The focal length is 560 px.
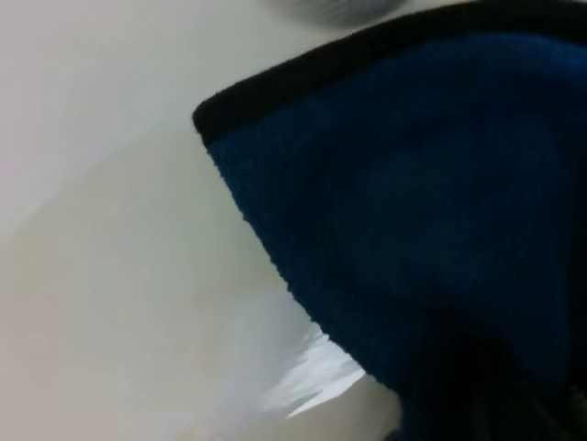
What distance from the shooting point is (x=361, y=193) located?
13.4cm

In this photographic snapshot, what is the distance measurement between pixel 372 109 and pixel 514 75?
3.2 centimetres

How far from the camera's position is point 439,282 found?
129 millimetres

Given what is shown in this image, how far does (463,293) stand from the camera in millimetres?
128

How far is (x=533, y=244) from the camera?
0.128m

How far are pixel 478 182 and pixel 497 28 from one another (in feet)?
0.113

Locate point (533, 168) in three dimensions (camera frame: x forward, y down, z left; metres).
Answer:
(0.129, -0.013, -0.056)

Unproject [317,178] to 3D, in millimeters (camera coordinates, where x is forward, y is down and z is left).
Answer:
(134, -11, -7)

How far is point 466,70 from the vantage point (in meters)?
0.129

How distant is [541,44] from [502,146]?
0.92 inches

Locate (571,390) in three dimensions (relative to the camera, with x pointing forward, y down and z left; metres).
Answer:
(0.111, 0.032, -0.056)

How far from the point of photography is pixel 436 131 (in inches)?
5.24

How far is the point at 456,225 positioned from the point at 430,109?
28mm

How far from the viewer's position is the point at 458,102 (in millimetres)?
132

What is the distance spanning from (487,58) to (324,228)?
0.053 meters

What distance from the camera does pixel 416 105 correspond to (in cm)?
13.2

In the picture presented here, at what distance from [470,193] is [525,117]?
0.070 feet

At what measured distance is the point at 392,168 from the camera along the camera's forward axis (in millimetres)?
134
